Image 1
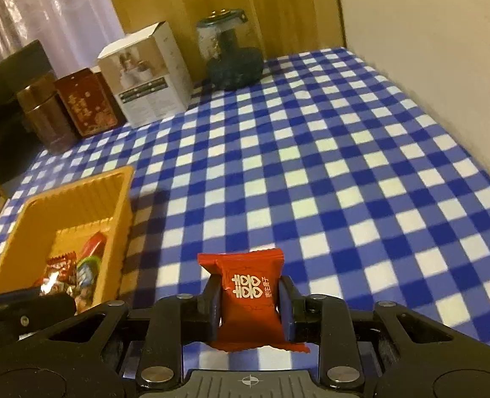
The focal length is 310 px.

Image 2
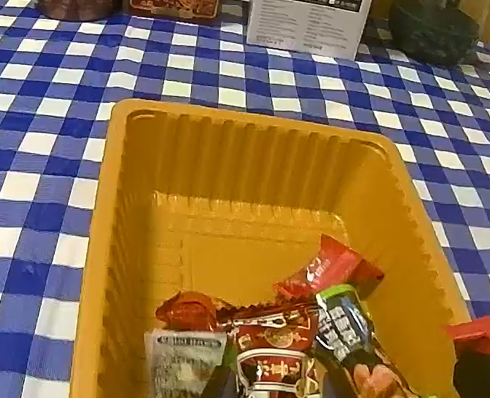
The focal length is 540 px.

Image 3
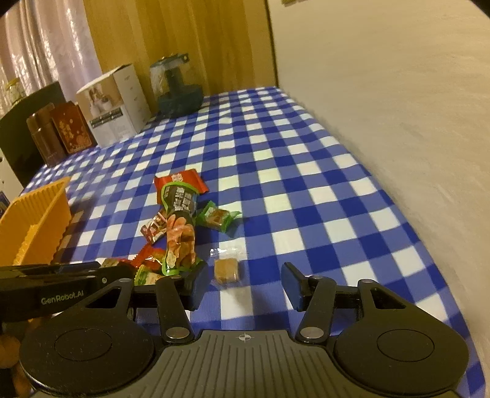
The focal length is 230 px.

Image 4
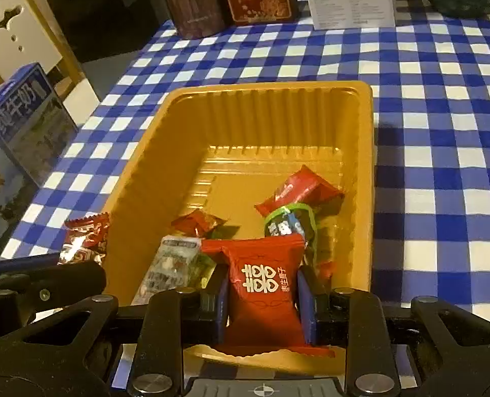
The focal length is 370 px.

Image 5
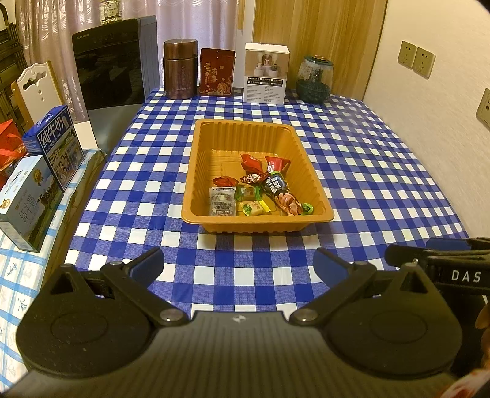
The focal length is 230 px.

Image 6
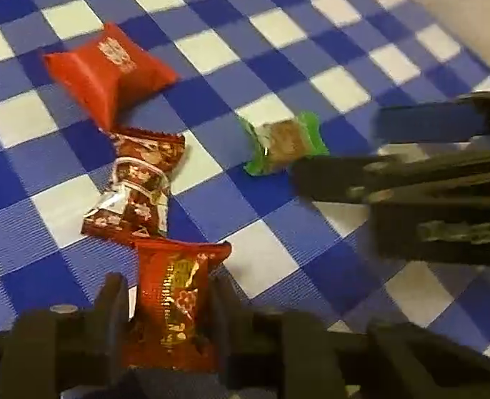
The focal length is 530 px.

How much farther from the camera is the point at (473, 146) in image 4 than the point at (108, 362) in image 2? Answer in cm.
8.9 cm
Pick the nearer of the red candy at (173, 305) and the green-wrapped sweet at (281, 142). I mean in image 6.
The red candy
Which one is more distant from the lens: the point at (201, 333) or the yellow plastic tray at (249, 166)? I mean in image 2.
The yellow plastic tray at (249, 166)
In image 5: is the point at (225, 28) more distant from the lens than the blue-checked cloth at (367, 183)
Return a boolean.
True
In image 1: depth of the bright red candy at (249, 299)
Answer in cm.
12.4 cm
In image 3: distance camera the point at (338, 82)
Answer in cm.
28.3 cm
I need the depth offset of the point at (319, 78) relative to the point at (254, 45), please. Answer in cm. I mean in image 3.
-18.0 cm
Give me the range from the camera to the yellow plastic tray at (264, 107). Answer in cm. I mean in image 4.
37.6 cm
